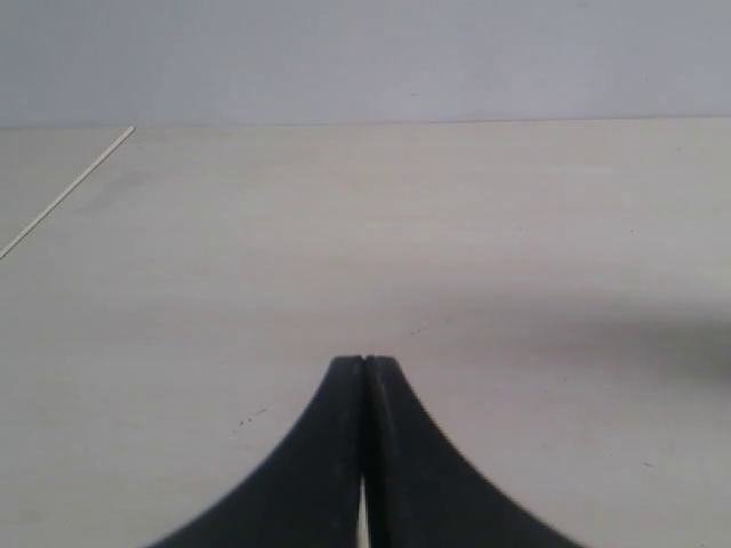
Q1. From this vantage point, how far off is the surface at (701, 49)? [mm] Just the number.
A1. 579

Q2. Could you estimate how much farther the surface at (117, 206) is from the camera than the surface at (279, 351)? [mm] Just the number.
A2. 169

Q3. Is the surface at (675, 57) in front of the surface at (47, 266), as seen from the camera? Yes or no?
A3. No

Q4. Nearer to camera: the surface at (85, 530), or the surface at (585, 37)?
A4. surface at (85, 530)

